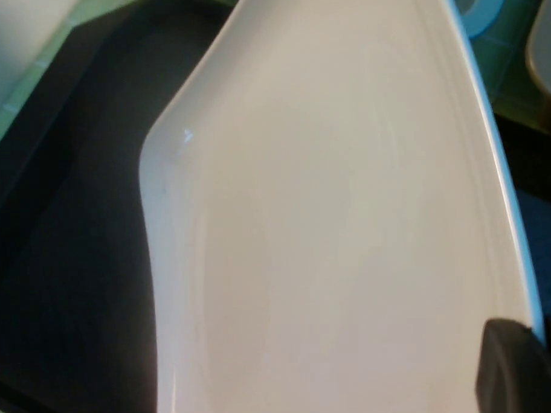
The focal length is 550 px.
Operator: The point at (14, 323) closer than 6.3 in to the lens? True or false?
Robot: False.
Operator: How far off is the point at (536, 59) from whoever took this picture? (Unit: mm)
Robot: About 293 mm.
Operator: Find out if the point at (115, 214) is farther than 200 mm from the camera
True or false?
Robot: True.
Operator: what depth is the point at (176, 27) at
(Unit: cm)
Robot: About 42.8 cm.
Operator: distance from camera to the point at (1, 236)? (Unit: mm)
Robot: About 385 mm.
